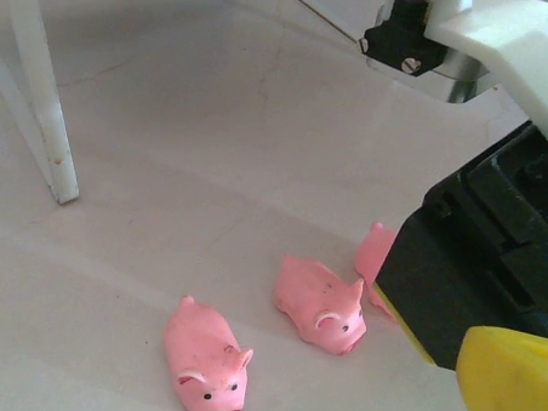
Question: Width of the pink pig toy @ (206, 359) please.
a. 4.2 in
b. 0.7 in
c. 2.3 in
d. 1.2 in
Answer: d. 1.2 in

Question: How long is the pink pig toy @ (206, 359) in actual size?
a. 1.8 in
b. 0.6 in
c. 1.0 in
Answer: a. 1.8 in

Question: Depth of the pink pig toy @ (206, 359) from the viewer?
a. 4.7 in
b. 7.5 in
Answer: b. 7.5 in

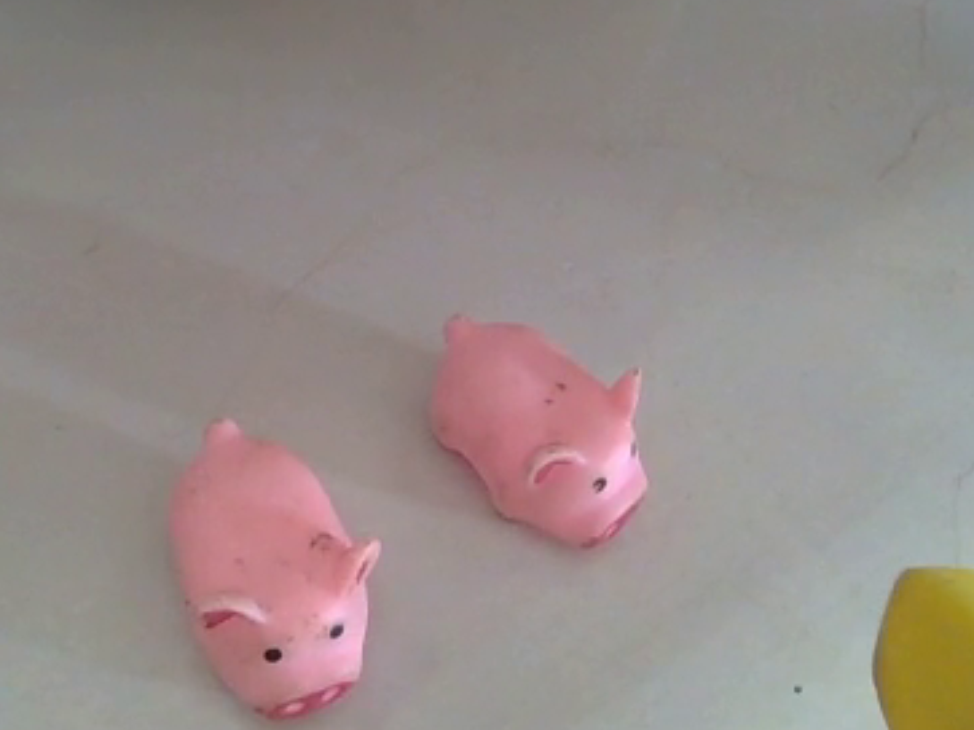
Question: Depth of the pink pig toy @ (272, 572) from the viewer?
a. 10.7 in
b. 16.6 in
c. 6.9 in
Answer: c. 6.9 in

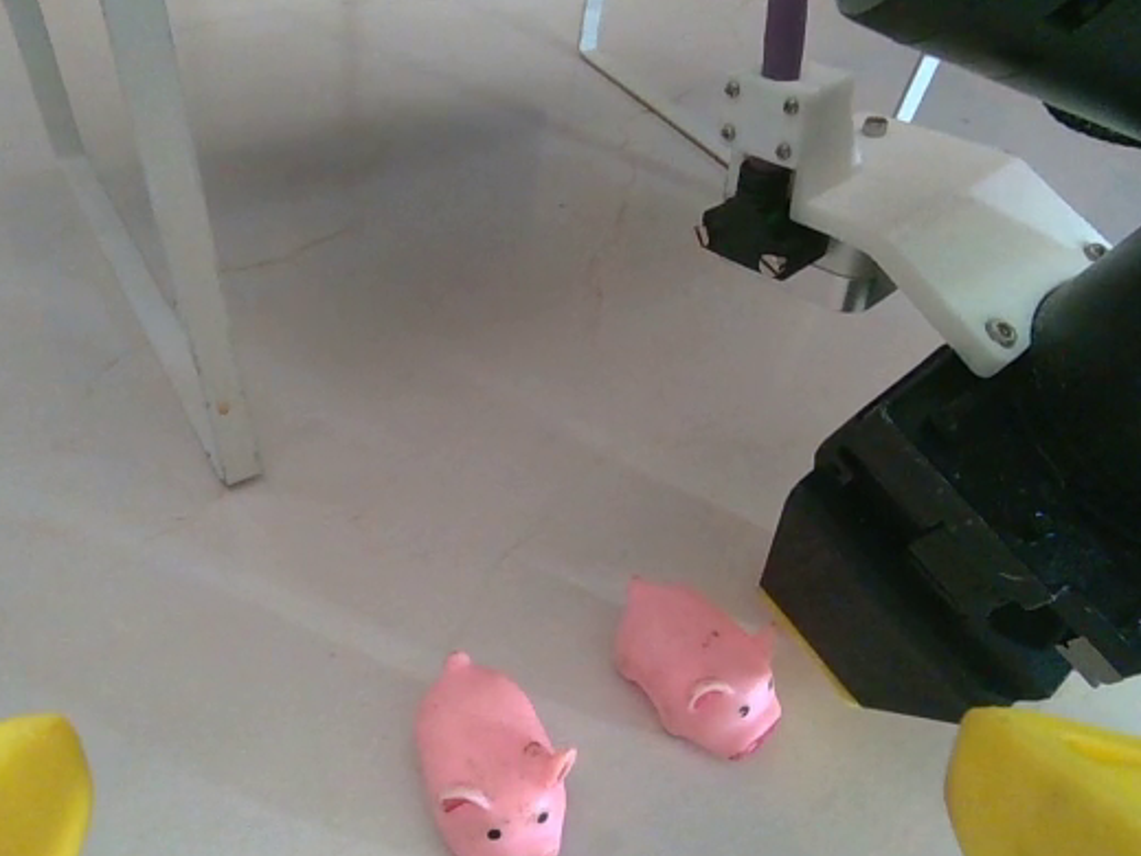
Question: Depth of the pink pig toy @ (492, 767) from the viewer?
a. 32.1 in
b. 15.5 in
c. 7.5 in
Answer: c. 7.5 in

